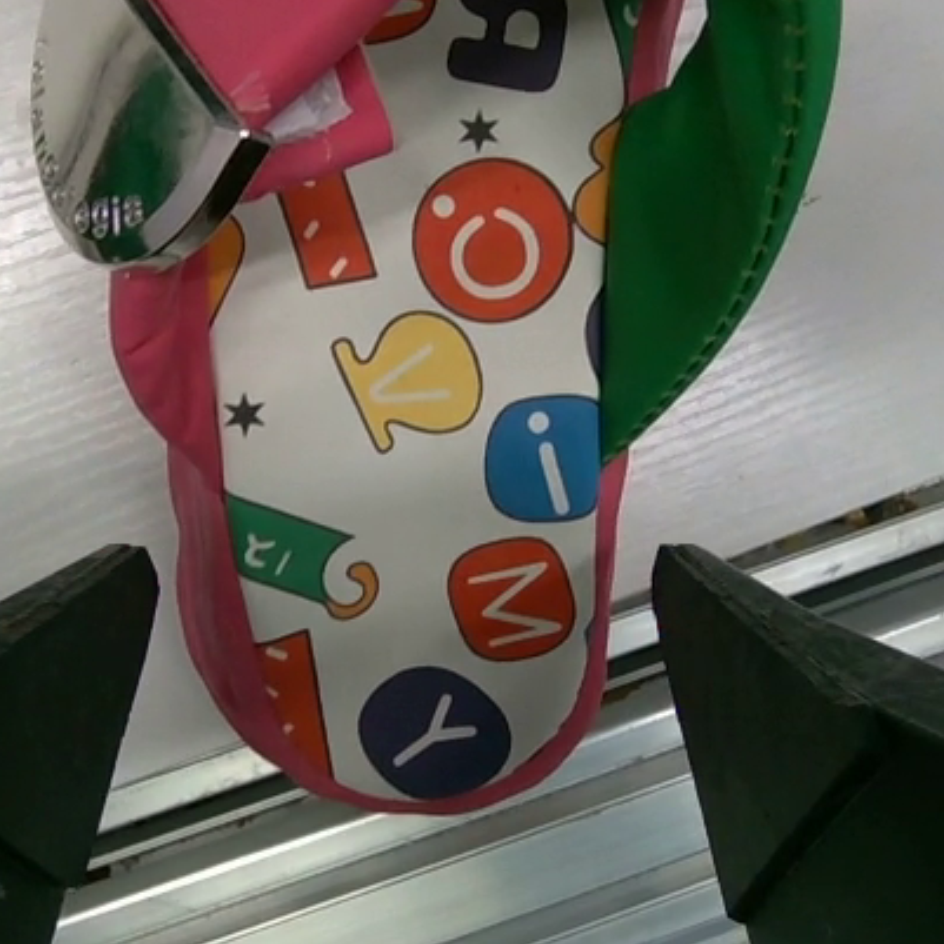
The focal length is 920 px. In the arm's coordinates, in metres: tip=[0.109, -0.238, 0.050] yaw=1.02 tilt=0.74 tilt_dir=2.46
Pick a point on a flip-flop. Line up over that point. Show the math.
Flip-flop: at (401, 368)
Where the gripper would land: (398, 553)
Gap right in the image ≈ 0.001 m
Gap up in the image ≈ 0.031 m
Image right, in the arm's axes = (cos(yaw), sin(yaw)) = (cos(1.02), sin(1.02)) = (0.523, 0.852)
Image up, in the arm's axes = (-sin(yaw), cos(yaw)) = (-0.852, 0.523)
Move = gap right × image right + gap up × image up = 0.001 × (0.523, 0.852) + 0.031 × (-0.852, 0.523) = (-0.026, 0.017) m
Target = tip + move = (0.109, -0.238) + (-0.026, 0.017) = (0.083, -0.221) m
Length of the move = √((-0.026)² + 0.017²) = 0.031 m
Already lined up (within 0.02 m)? 0.031 ≥ 0.02, so no
